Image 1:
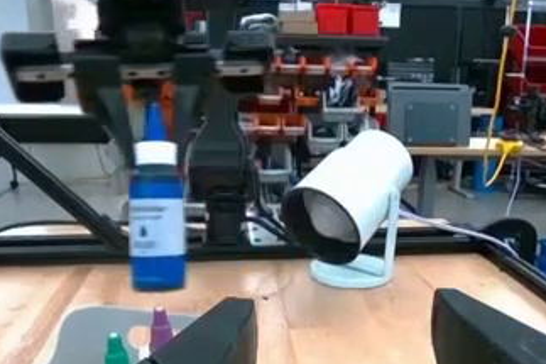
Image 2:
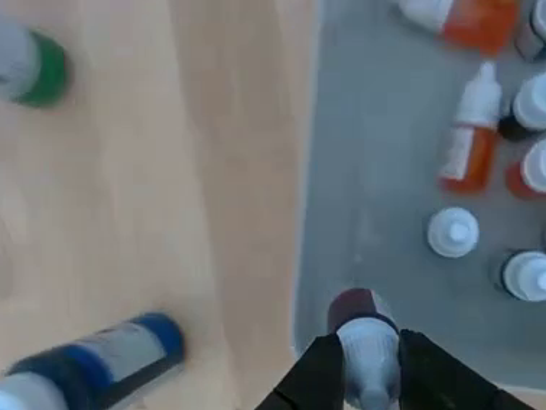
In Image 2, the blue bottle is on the left.
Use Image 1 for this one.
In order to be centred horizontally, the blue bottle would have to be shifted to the right.
